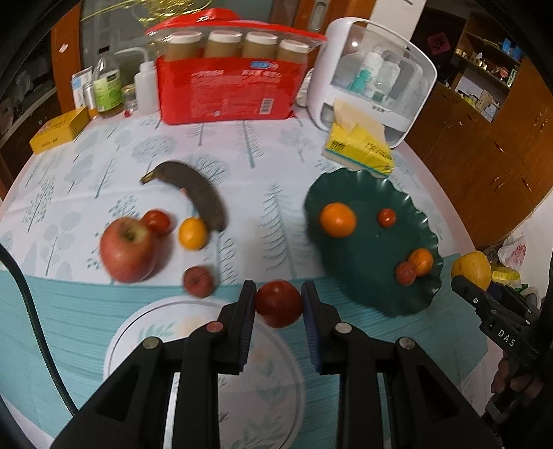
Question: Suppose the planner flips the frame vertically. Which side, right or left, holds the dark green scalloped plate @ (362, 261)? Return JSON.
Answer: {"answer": "right"}

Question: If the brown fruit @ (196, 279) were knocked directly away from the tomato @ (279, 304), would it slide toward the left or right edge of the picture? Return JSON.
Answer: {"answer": "left"}

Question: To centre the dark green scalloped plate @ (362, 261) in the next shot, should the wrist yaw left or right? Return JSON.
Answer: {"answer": "right"}

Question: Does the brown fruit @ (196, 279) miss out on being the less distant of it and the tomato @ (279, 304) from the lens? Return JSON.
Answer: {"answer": "yes"}

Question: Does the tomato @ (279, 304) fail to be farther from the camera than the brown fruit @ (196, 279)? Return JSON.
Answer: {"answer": "yes"}

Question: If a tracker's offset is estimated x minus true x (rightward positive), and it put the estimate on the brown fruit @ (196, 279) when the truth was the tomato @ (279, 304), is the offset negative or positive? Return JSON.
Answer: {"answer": "negative"}

